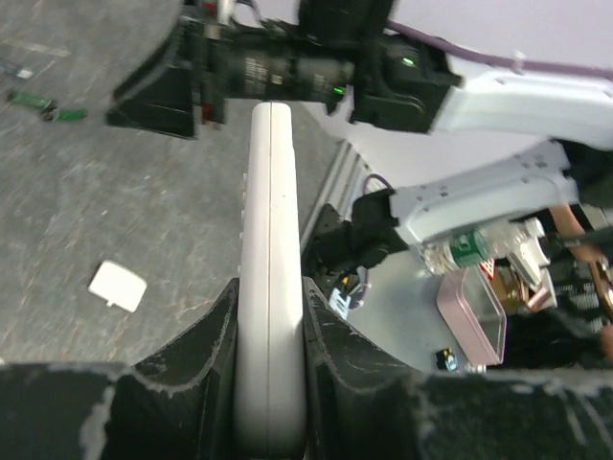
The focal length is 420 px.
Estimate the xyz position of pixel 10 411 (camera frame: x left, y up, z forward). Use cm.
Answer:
(2.3, -1.4, 3.0)

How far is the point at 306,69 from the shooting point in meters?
0.336

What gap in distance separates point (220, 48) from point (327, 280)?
394mm

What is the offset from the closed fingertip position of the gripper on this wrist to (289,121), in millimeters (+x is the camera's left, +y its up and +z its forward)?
(-6, 62, 14)

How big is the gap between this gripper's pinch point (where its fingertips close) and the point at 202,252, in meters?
0.349

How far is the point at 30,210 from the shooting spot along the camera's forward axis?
35.0 centimetres

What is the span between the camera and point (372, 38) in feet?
1.057

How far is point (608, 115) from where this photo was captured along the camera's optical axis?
0.374 meters

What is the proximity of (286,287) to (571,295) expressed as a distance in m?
4.440

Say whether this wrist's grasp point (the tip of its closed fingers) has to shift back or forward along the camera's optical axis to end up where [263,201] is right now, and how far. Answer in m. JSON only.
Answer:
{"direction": "back", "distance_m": 0.022}

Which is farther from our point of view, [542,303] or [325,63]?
[542,303]

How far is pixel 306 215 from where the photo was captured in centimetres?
66.0

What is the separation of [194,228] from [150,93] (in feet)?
0.632

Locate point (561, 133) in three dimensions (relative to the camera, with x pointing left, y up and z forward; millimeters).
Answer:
(-232, 88, 392)

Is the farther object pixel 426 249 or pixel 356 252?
pixel 426 249

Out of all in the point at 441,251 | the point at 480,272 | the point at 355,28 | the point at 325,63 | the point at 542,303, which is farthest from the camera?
the point at 542,303

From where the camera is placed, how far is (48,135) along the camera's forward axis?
1.266ft

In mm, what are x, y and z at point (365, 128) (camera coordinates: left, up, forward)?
(-116, 202, 840)

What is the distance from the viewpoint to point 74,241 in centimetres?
37.1

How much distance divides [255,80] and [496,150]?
611 millimetres

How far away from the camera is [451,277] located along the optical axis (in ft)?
3.024

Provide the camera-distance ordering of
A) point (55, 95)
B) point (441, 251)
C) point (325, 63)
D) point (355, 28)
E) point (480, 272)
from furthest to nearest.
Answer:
point (480, 272) → point (441, 251) → point (55, 95) → point (325, 63) → point (355, 28)

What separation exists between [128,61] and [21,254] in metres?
0.281

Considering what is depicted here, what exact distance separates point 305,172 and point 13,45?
1.427ft

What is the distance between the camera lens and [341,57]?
1.124 ft

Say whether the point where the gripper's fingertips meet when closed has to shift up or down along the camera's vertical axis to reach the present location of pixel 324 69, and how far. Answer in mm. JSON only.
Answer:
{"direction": "up", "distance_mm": 150}

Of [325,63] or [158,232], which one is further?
[158,232]
